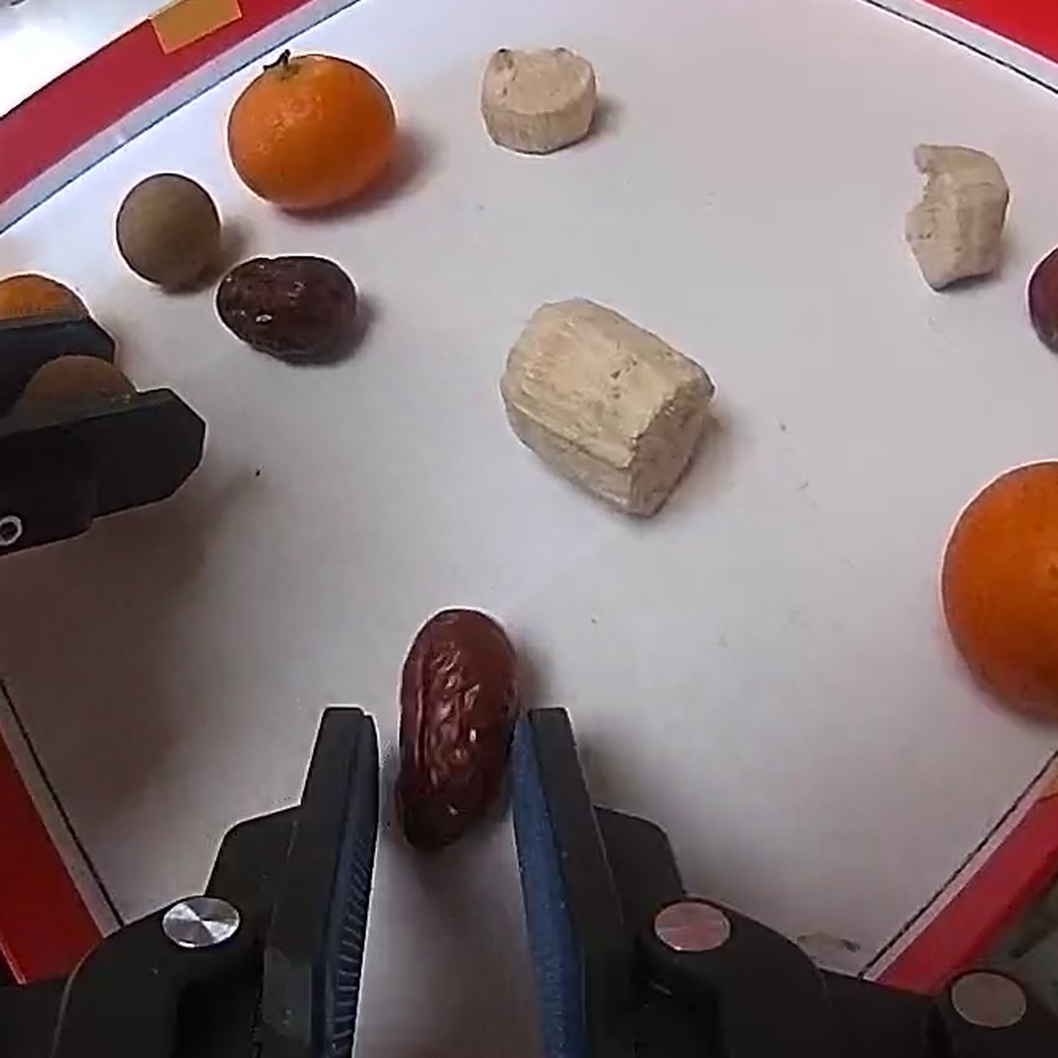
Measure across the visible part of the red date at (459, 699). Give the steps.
Real span ≈ 3.1 cm
Opposite edges: (452, 843), (465, 610)
Span in the image = √((465 - 452)² + (843 - 610)²) = 233 px
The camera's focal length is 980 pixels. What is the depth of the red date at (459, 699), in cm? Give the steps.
Distance = focal length · real span / span in the image = 980 · 3.1 / 233 = 13.0 cm
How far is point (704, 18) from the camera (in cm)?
21.9
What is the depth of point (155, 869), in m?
0.136
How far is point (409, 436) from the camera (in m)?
0.166
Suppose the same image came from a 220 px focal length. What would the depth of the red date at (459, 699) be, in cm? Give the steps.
Distance = focal length · real span / span in the image = 220 · 3.1 / 233 = 2.9 cm
